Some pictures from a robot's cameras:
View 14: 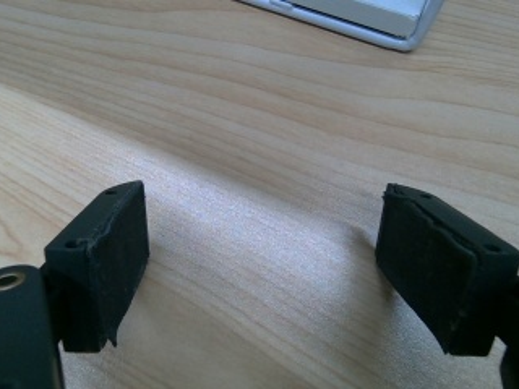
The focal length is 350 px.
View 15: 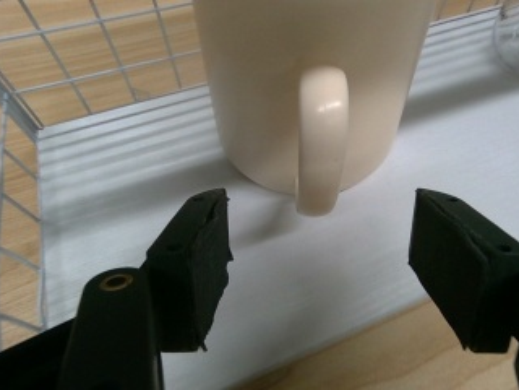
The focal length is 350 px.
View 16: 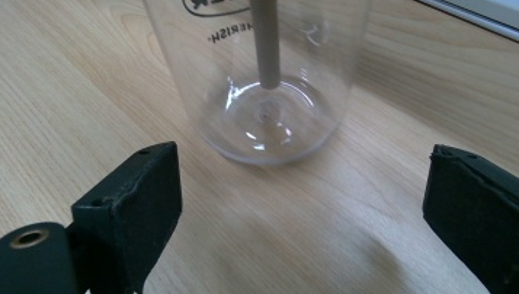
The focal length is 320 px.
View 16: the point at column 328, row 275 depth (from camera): 11.1 cm.
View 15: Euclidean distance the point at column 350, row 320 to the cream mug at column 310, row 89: 8.8 cm.
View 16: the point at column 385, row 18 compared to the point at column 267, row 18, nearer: The point at column 267, row 18.
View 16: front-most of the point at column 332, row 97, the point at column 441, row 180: The point at column 441, row 180.
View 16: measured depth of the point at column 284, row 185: 13.3 cm.
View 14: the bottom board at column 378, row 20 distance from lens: 14.3 cm.
